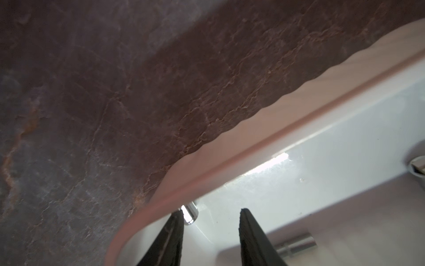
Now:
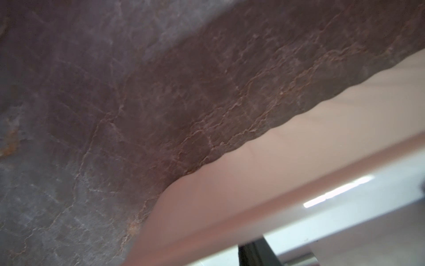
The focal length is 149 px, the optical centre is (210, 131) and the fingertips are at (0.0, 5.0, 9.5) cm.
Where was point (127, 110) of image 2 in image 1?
[133, 89]
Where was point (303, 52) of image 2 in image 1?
[288, 34]
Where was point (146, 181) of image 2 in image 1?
[150, 156]
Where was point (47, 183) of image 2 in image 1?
[62, 158]
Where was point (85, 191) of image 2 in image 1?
[96, 166]
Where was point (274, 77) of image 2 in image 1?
[262, 57]
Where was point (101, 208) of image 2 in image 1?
[109, 182]
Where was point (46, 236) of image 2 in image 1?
[61, 209]
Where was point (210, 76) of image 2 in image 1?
[206, 57]
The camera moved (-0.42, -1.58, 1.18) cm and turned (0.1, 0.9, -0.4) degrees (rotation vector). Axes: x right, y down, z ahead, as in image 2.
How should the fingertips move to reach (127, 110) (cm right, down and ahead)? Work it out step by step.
In image 1: (133, 89)
Lens distortion: small, but non-square pixels can throw off triangulation
Depth by eye ~ 9.3 cm
Right of the camera = (x - centre x) * depth / focal length = (127 - 210) * 9.3 / 149 = -5.2 cm
Down from the camera = (y - centre y) * depth / focal length = (110 - 131) * 9.3 / 149 = -1.3 cm
Offset = (right, down, depth) - fingertips = (-5.2, -1.3, 9.3) - (0.0, 5.0, 9.5) = (-5.2, -6.3, -0.2) cm
Between the fingers? no
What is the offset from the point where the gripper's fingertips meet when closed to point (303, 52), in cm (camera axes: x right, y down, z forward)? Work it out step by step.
In image 1: (288, 34)
Lens distortion: small
Without the rotation = (288, 34) rotated by (-0.1, -0.9, 0.4) degrees = (286, 36)
Disparity in x = 286 - 303 = -17 px
Pixels from centre = 286 - 210 = 76 px
Depth = (focal length * move right - pixels from centre * move ahead) / disparity = (149 * (-0.42) - 76 * 1.18) / (-17) = (-62.58 - 89.68) / (-17) = -152.26 / (-17) = 9.0 cm
Right of the camera ~ 5.6 cm
Down from the camera ~ -4.5 cm
Offset = (right, down, depth) - fingertips = (5.6, -4.5, 9.0) - (0.0, 5.0, 9.5) = (5.6, -9.5, -0.5) cm
Between the fingers? no
